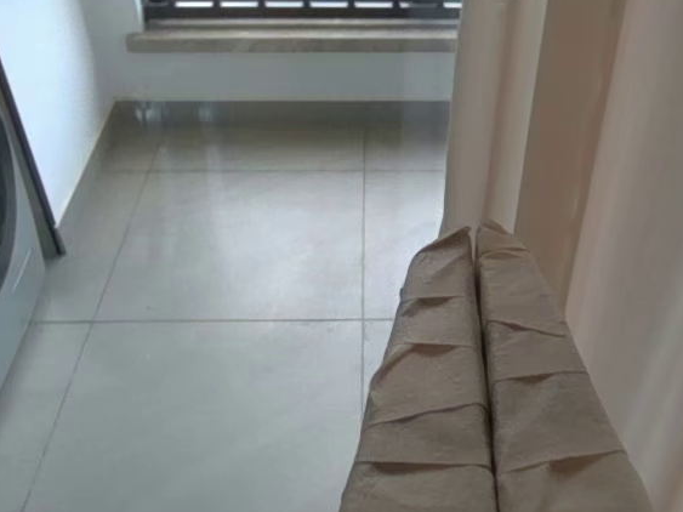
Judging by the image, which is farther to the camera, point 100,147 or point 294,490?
point 100,147

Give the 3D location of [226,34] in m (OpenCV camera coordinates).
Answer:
(-0.282, -0.554, 2.036)

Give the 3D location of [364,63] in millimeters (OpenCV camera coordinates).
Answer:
(69, -498, 2075)

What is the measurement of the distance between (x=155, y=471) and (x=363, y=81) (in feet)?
3.848

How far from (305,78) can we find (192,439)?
1.062 m

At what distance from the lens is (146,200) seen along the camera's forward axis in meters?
1.912

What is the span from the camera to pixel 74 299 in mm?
1691

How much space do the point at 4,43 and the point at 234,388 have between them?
790mm

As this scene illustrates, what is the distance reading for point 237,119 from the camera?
2127 mm

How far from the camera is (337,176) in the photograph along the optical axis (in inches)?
77.21

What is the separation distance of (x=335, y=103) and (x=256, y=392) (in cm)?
93.9

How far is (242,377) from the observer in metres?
1.522

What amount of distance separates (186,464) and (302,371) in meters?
0.280

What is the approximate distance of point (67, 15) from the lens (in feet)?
6.121

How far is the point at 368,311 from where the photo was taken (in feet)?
5.367

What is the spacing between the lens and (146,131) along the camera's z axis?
211.5cm

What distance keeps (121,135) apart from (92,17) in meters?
0.293

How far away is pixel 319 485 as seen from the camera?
4.403 ft

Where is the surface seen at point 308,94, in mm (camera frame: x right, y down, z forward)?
(-78, -427, 2130)
